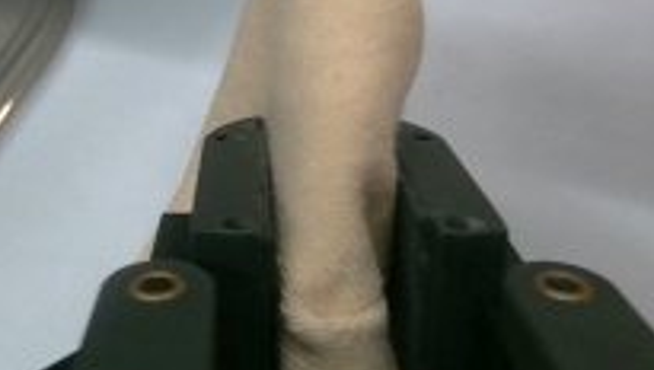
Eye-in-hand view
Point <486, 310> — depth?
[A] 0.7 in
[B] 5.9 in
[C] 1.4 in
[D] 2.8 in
[D] 2.8 in
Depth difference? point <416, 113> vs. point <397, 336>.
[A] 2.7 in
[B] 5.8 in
[A] 2.7 in
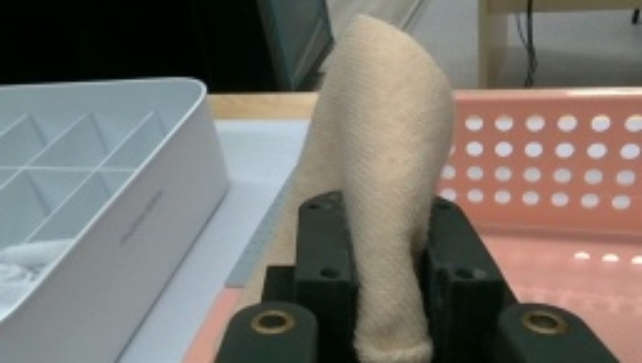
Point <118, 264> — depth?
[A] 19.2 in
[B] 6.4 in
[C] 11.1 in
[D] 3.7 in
[C] 11.1 in
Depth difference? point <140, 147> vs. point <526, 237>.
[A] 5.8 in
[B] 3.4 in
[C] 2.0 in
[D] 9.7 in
[B] 3.4 in
